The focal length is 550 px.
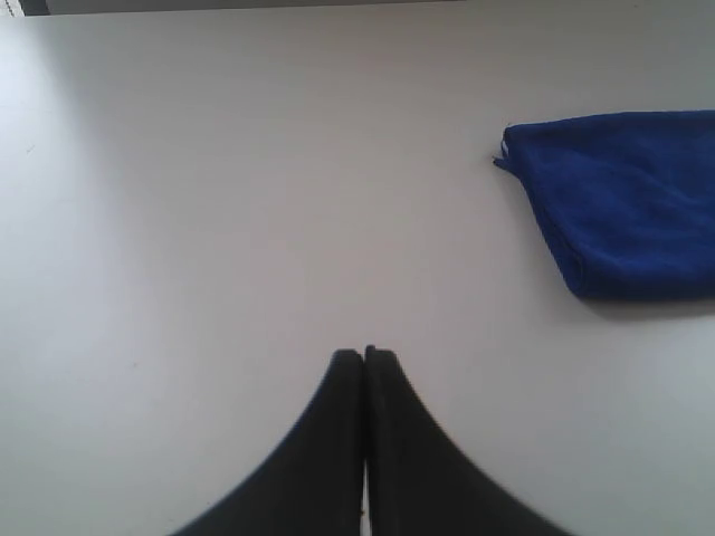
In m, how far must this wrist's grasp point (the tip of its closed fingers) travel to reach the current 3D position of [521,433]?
0.087

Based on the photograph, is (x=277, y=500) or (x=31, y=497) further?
(x=31, y=497)

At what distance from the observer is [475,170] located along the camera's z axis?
29.5cm

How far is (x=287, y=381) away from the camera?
0.653 feet

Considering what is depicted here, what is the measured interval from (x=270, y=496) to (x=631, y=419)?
0.521 feet

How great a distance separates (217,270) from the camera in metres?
0.241

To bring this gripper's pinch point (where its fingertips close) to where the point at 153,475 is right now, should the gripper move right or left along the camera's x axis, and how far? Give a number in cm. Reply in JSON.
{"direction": "left", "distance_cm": 6.5}

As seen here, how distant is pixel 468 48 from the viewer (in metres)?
0.418

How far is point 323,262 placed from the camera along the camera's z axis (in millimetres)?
243

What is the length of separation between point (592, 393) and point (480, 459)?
5.0 cm

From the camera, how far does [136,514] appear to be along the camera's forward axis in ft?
0.546

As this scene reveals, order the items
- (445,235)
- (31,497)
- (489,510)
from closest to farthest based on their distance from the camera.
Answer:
(489,510), (31,497), (445,235)

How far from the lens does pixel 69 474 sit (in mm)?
176

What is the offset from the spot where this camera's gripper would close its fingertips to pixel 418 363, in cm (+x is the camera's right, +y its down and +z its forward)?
(2.2, 1.3, 8.4)

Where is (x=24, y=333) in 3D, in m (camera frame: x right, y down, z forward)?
(-0.131, 0.036, 0.219)

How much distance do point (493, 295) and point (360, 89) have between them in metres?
0.195

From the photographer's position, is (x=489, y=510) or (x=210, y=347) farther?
(x=210, y=347)

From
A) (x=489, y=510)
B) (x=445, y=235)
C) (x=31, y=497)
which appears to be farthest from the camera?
(x=445, y=235)

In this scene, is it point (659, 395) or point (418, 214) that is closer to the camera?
point (659, 395)

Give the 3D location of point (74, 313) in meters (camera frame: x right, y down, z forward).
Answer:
(-0.115, 0.029, 0.226)

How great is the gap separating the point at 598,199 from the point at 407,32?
247mm

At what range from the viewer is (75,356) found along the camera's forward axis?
0.210 meters

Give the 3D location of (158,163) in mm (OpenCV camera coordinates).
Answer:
(-109, -44, 306)

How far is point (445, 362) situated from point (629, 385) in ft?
0.211

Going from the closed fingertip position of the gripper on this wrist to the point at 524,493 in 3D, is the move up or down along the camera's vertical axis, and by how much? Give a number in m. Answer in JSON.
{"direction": "down", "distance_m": 0.043}

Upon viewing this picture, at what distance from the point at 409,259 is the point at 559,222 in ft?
0.228

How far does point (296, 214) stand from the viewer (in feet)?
0.881
